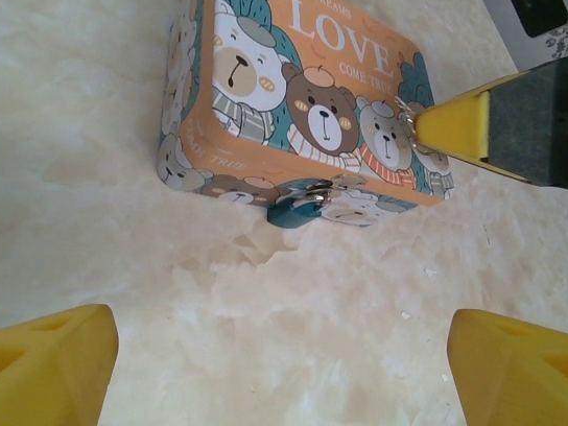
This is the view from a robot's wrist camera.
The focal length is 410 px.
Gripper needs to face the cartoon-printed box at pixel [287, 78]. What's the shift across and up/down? 0.2 cm to the right, 2.6 cm up
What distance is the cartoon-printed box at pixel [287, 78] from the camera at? About 20.9 cm
